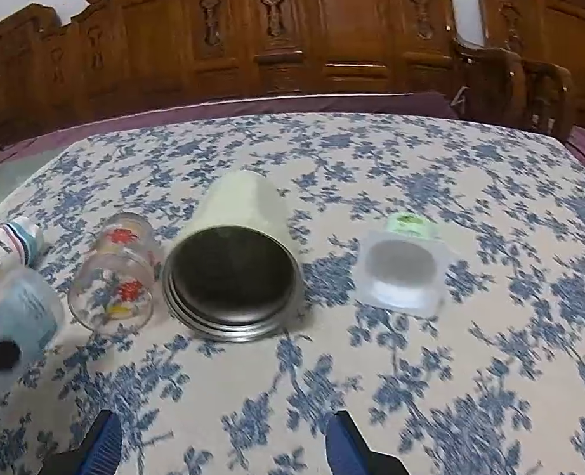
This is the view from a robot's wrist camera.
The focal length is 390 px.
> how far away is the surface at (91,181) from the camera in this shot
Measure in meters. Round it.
0.55m
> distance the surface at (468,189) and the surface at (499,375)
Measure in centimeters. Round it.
27cm
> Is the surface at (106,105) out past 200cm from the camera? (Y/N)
N
